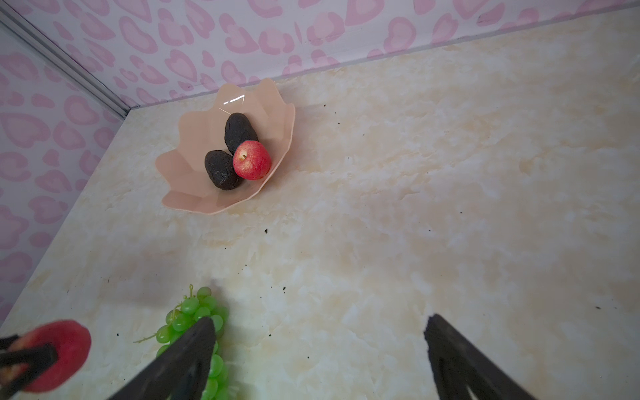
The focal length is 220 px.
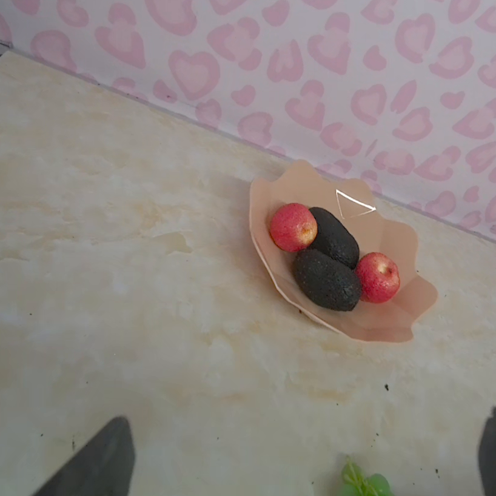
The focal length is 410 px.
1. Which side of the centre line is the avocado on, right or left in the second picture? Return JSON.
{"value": "right"}
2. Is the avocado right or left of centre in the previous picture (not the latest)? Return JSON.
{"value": "left"}
